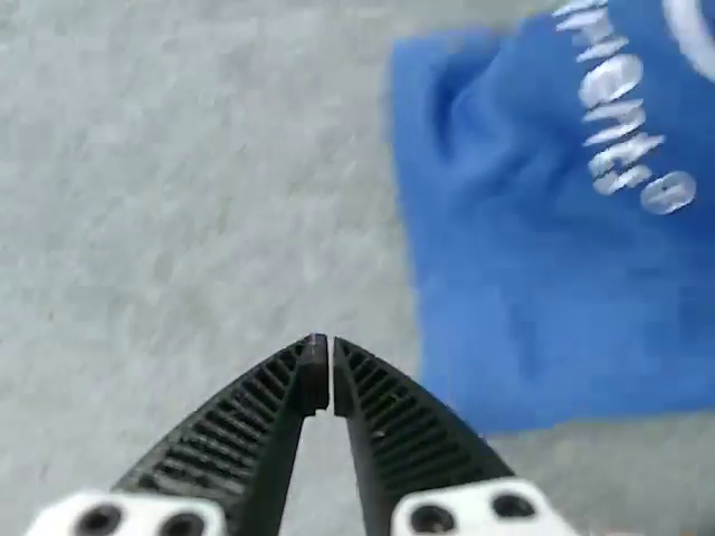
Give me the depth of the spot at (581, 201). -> around 19.6 centimeters
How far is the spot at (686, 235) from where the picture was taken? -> around 18.7 centimeters
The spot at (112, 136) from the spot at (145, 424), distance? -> around 15.2 centimeters
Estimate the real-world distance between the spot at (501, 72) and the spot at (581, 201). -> around 5.8 centimeters
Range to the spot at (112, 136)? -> around 26.2 centimeters
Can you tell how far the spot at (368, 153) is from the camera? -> around 22.1 centimeters
